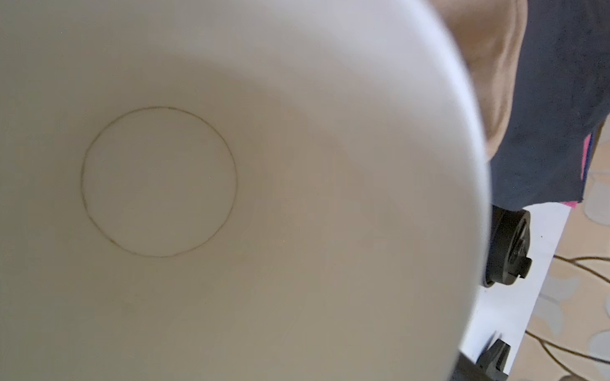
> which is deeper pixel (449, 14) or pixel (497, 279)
I'd go with pixel (497, 279).
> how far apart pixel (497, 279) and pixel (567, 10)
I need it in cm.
Around 20.5 centimetres, point to point.
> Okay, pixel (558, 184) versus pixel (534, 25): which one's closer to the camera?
Pixel (534, 25).
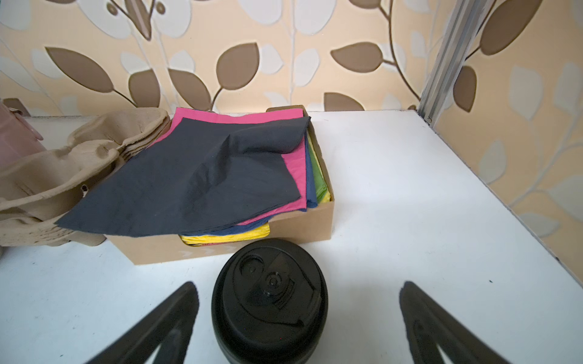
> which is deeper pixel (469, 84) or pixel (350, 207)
I'd go with pixel (469, 84).
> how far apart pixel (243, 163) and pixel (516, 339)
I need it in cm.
Around 26.7 centimetres, point to point.
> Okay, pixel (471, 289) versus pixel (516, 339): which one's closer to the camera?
Pixel (516, 339).
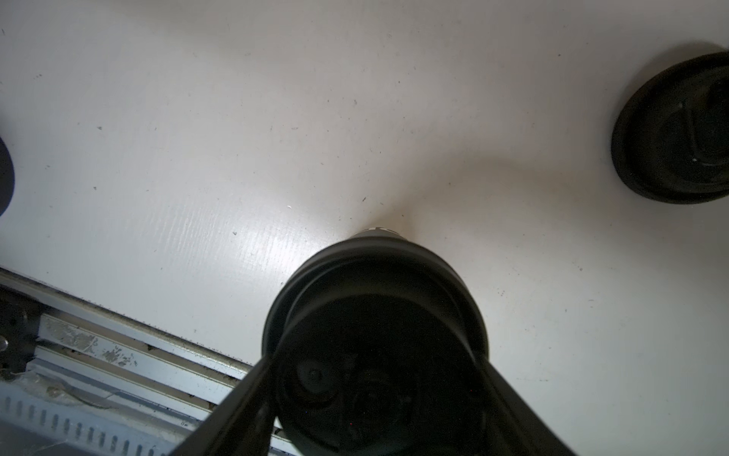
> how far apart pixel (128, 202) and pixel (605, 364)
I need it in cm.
Around 40.9 centimetres, point to point.
